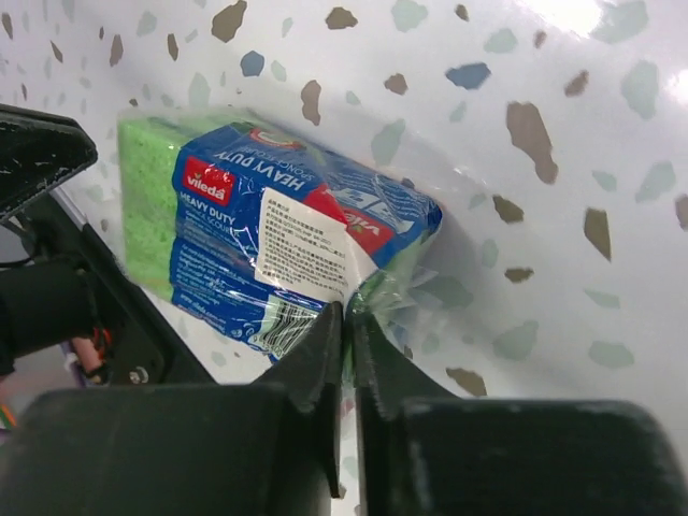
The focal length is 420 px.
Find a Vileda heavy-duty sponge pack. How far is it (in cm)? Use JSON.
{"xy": [254, 226], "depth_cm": 13.9}
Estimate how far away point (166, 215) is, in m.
0.158
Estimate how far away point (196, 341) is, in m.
0.286
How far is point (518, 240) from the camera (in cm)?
15.8
